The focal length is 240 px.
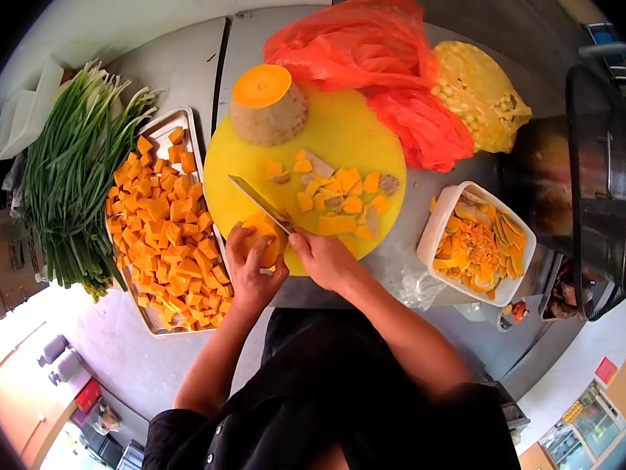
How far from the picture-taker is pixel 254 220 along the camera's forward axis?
397 millimetres

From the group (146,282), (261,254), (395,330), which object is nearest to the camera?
(395,330)

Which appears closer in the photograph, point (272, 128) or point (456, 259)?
point (272, 128)

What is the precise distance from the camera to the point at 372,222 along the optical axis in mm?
480

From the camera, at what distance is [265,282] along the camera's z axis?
1.269 ft

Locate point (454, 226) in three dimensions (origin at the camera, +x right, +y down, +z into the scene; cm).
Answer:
(29.1, -2.1, 43.6)

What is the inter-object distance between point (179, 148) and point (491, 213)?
0.737 metres

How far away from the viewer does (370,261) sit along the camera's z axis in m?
0.553

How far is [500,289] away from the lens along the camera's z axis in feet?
1.626

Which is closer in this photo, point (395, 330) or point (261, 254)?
point (395, 330)

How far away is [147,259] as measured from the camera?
1.617 ft

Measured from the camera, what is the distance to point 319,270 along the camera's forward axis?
35.5cm

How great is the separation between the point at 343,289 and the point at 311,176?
0.737 ft

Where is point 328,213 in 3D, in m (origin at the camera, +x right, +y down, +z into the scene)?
(0.030, -0.043, 0.477)

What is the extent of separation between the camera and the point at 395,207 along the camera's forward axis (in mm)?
473

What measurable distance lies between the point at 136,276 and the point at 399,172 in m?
0.736

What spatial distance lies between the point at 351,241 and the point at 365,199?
9.2 centimetres

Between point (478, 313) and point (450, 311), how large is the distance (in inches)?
20.43

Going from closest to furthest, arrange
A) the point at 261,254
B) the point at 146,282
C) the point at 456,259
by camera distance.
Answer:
the point at 261,254
the point at 456,259
the point at 146,282

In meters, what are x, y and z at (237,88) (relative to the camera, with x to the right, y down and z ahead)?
(-0.124, -0.241, 0.330)

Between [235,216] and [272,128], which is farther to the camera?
[235,216]

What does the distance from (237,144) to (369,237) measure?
329mm

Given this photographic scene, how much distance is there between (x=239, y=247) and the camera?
368 mm
